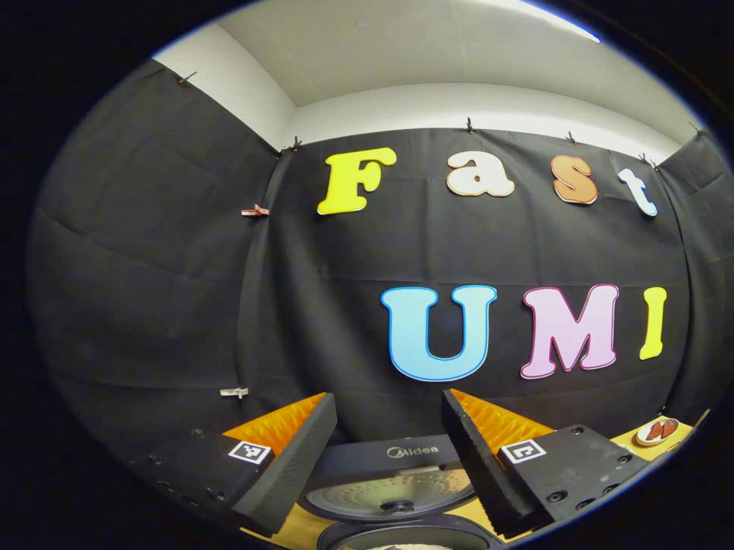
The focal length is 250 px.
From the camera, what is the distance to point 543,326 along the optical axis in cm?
53.1

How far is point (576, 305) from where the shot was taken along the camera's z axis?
510 millimetres

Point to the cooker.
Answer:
(404, 531)

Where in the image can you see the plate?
(657, 431)

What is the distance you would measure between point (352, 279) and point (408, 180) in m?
0.450

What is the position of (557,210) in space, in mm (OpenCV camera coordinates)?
(632, -255, 608)

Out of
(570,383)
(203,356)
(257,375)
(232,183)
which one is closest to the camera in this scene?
(570,383)

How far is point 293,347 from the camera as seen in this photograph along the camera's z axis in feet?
2.365

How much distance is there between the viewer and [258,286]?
2.642ft

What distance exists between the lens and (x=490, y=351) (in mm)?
561

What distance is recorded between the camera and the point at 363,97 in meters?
1.082

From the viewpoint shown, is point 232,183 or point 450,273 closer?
point 450,273

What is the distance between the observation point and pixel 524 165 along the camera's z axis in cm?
69.5

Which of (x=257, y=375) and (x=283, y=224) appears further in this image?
(x=283, y=224)

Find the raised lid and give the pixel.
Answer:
(396, 490)

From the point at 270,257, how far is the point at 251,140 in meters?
0.610

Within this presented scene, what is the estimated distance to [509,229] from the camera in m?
0.649

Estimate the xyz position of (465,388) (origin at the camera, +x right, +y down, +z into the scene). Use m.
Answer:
(0.256, 0.345, 0.548)

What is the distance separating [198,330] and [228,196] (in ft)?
1.751

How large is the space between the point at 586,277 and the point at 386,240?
0.660 m
